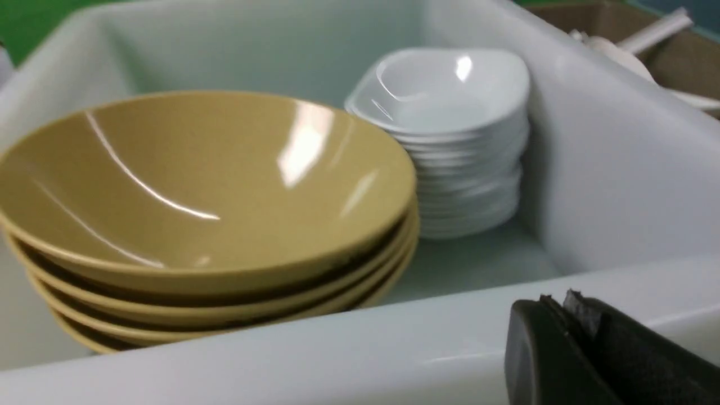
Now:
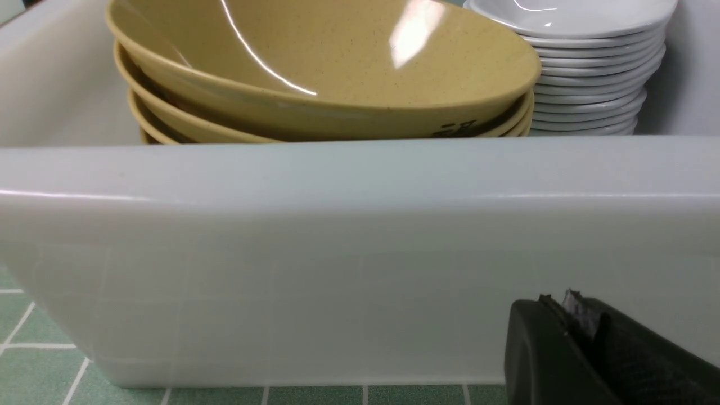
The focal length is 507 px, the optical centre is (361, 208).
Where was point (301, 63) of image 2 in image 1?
[199, 181]
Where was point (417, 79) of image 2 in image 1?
[313, 183]
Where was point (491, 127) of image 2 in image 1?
[379, 250]
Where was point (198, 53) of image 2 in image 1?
[89, 196]
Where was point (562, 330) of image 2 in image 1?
on the gripper
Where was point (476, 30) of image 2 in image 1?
[360, 134]
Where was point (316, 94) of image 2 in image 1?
[218, 209]
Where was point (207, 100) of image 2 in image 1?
[97, 283]
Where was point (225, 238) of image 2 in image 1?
out of view
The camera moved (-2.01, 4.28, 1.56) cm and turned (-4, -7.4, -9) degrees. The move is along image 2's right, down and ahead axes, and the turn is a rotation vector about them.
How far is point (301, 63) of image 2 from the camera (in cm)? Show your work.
In image 1: (199, 181)
Lens distortion: small
Corrected for the turn = (199, 181) rotated by (4, 7.4, 9) degrees = (276, 127)
Shift in y = 127 - 63 = 64 px
Pixels from centre = 127 - 208 = -81 px
Depth = (focal length * move down - pixels from centre * move ahead) / shift = (507 * 4.28 - (-81) * 1.56) / 64 = (2169.96 - (-126.36)) / 64 = 2296.32 / 64 = 35.9 cm
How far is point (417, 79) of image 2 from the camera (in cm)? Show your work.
In image 1: (313, 183)
Lens distortion: small
Corrected for the turn = (313, 183) rotated by (4, 7.4, 9) degrees = (386, 145)
Shift in y = 145 - 79 = 66 px
Pixels from centre = 145 - 208 = -63 px
Depth = (focal length * move down - pixels from centre * move ahead) / shift = (507 * 4.28 - (-63) * 1.56) / 66 = (2169.96 - (-98.28)) / 66 = 2268.24 / 66 = 34.4 cm
